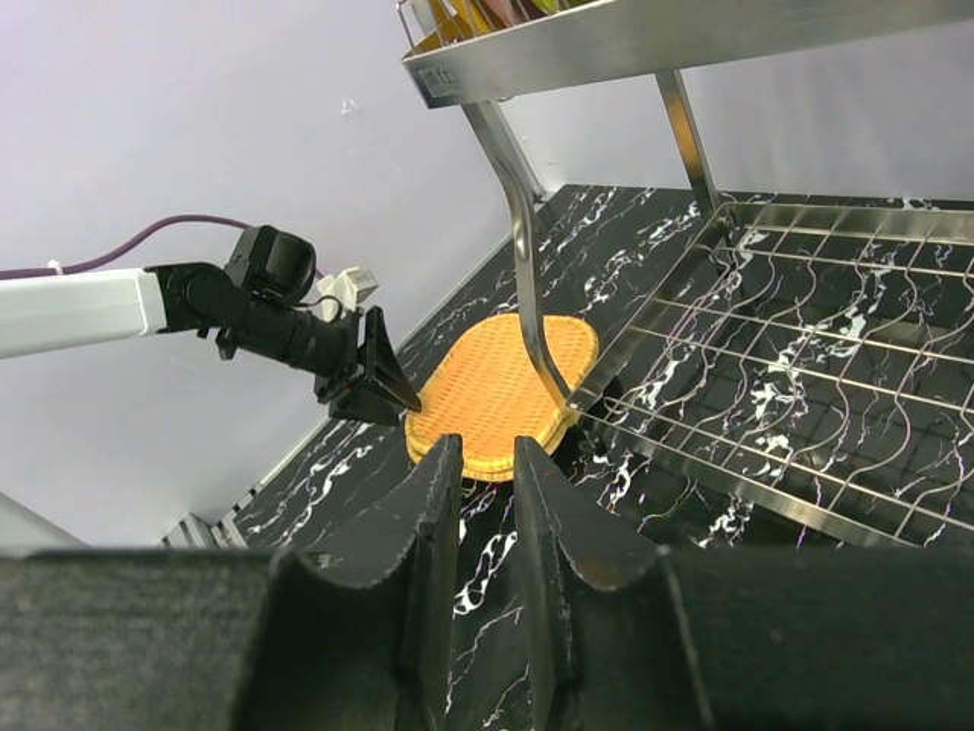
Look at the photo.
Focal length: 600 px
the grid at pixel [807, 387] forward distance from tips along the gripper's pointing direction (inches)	9
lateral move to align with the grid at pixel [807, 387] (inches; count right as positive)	+11
